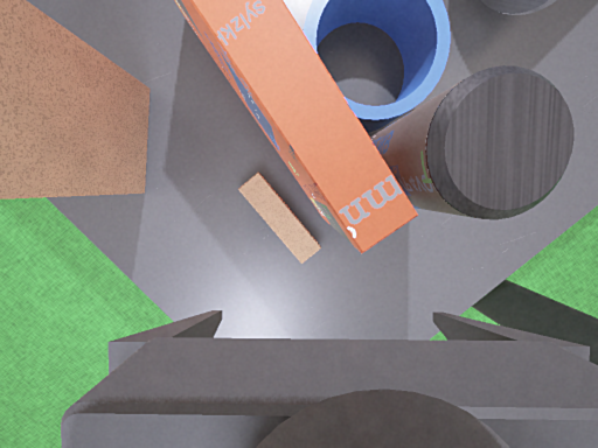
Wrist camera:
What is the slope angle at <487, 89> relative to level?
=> about 0°
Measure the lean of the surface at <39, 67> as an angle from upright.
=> about 0°
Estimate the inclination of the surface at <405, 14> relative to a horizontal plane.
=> about 90°
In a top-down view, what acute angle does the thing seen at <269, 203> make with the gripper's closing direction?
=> about 50°
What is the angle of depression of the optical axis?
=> about 82°
